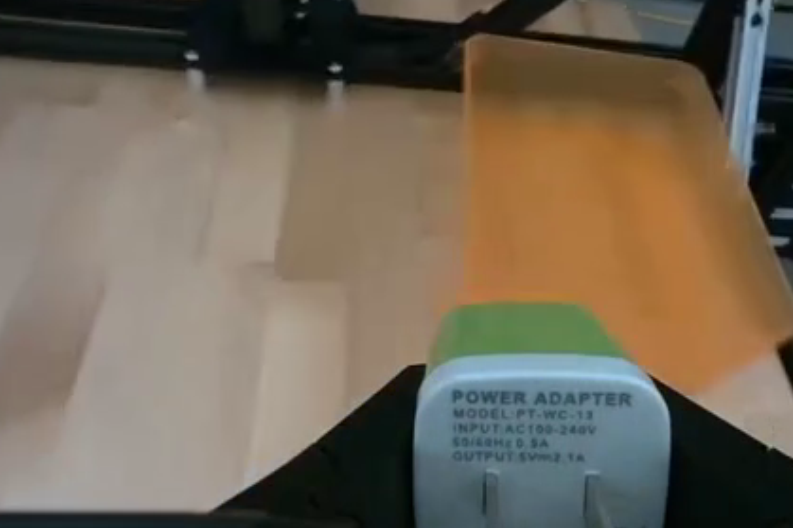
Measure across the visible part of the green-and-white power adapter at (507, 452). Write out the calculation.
Real size ≈ 3.2 cm
Opposite edges: (415, 451), (668, 455)
Apparent size = √((668 - 415)² + (455 - 451)²) = 253 px
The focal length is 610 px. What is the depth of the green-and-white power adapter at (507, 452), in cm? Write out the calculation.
Distance = focal length × real size / apparent size = 610 × 3.2 / 253 = 7.7 cm
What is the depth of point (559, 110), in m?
0.51
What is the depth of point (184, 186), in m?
0.41
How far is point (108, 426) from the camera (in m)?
0.31
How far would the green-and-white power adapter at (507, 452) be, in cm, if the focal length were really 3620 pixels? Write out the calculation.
Distance = focal length × real size / apparent size = 3620 × 3.2 / 253 = 45.8 cm
